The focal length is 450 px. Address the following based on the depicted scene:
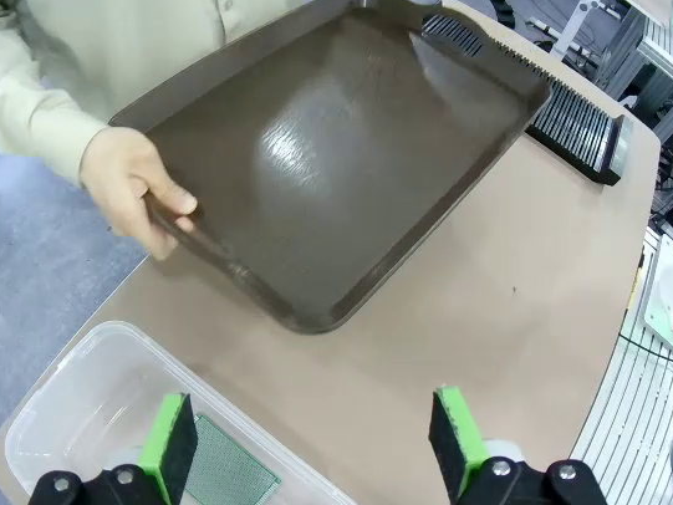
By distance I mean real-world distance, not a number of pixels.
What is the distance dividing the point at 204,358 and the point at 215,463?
120 millimetres

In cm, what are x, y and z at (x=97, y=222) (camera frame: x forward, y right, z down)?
(143.5, -84.3, -11.2)

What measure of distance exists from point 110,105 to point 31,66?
0.133 m

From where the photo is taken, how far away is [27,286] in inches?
51.31

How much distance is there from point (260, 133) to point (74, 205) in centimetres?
133.8

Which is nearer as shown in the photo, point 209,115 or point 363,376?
point 209,115

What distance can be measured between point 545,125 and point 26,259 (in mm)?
1617

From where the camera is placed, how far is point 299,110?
0.464m

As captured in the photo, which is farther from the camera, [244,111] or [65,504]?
[244,111]

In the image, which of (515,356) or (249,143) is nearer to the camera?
(249,143)

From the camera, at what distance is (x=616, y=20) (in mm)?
2586

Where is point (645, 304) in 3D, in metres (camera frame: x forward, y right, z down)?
(0.750, 0.621, 0.099)

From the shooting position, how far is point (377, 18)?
0.566m

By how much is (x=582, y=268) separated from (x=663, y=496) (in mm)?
508

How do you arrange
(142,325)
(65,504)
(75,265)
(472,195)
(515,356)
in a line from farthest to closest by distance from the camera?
(75,265) → (472,195) → (515,356) → (142,325) → (65,504)

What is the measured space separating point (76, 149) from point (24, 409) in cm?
25.8

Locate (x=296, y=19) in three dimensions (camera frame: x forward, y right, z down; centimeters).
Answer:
(51.0, -4.7, -29.2)

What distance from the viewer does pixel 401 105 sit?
18.77 inches

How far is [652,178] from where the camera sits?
0.721 metres

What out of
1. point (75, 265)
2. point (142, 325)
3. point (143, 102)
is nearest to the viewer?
point (143, 102)

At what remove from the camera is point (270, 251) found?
1.241ft

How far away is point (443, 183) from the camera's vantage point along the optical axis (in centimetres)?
42.6

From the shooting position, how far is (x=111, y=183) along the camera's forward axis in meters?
0.334
